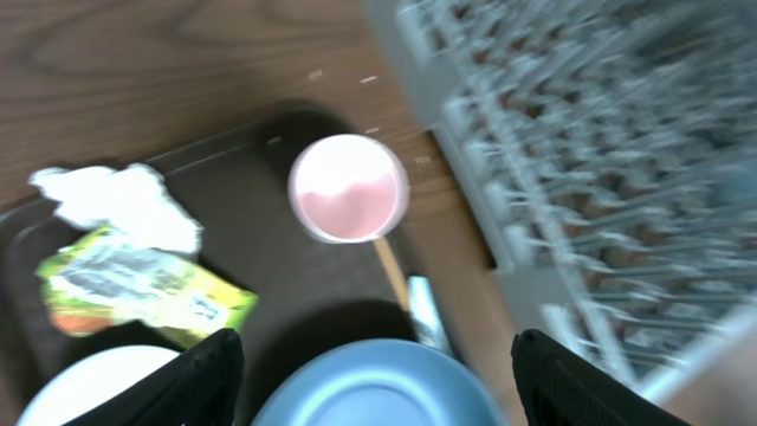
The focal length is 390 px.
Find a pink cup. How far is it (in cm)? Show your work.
Pixel: (348, 178)
Edges: (348, 135), (348, 241)
Span in pixels = 241 - 135 = 106 px
True span ≈ 7.4 cm
Distance = focal length · true span / span in pixels = 390 · 7.4 / 106 = 27.2 cm
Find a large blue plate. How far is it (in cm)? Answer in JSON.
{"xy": [382, 382], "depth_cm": 31.6}
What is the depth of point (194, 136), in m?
0.328
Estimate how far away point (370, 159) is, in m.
0.276
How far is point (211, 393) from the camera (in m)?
0.080
